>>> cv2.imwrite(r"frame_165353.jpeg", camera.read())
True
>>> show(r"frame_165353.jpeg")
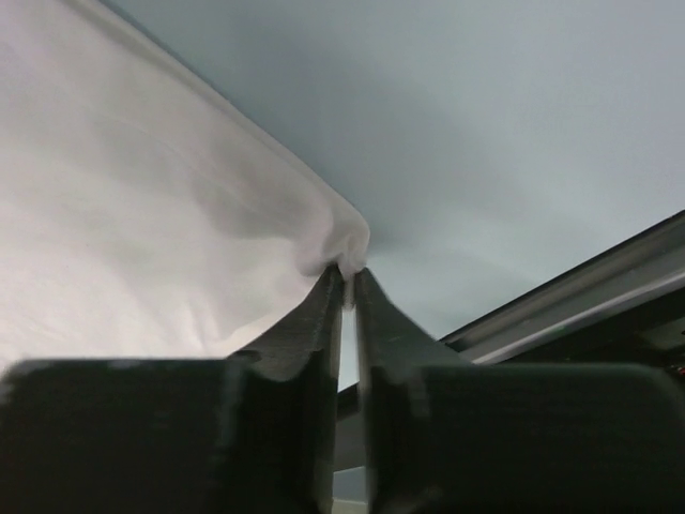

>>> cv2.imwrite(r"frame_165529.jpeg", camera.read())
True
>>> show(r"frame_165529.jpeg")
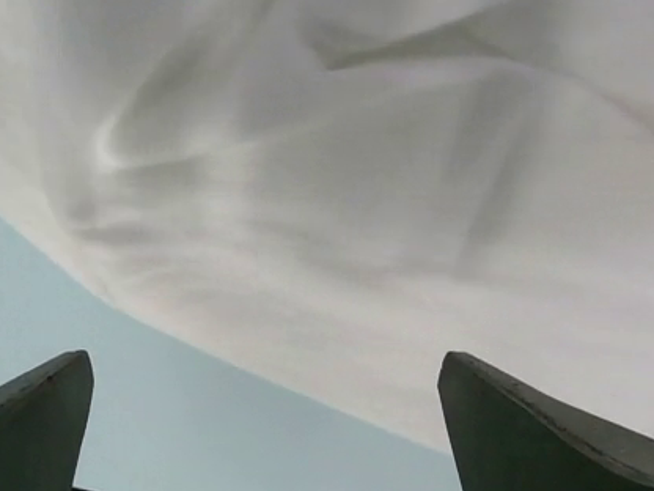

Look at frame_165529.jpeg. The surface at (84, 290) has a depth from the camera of 20.4 centimeters.
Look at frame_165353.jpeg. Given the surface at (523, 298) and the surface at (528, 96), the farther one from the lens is the surface at (523, 298).
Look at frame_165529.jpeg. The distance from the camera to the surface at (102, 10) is 15.2 centimeters.
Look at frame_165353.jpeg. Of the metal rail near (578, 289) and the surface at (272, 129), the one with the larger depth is the metal rail near (578, 289).
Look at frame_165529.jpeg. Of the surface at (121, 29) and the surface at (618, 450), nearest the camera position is the surface at (618, 450).
